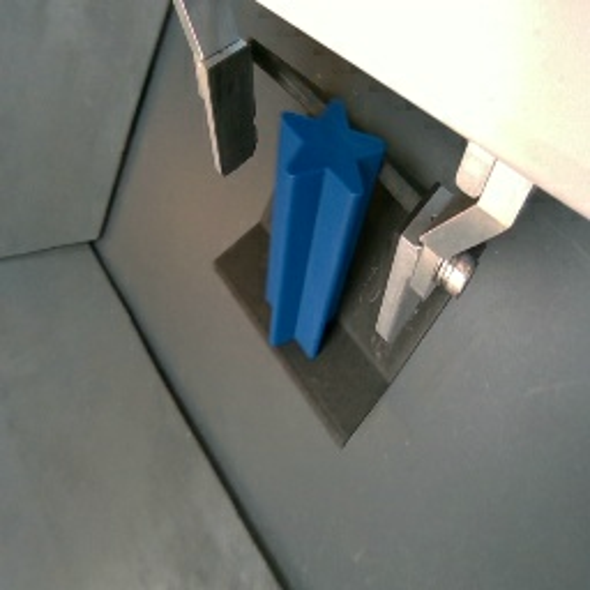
Q1. Depth estimate for pixel [180, 174], please.
1: 30 cm
2: 58 cm
3: 16 cm
4: 113 cm
A1. 1: 30 cm

Q2. Pixel [19, 415] — depth?
1: 21 cm
2: 10 cm
3: 31 cm
4: 15 cm
A2. 3: 31 cm

Q3. how far is pixel [247, 413] from pixel [180, 174] in real life
1: 10 cm
2: 16 cm
A3. 2: 16 cm

Q4. Which one is deeper in the image, pixel [54, 335] or pixel [247, 413]?
1: pixel [247, 413]
2: pixel [54, 335]
A4. 2: pixel [54, 335]

Q5. For pixel [192, 508] and pixel [224, 150], whose distance to the camera is larger?
1: pixel [224, 150]
2: pixel [192, 508]
A5. 2: pixel [192, 508]

Q6. Distance of pixel [443, 247] from the lens?
1: 22 cm
2: 15 cm
3: 10 cm
A6. 3: 10 cm

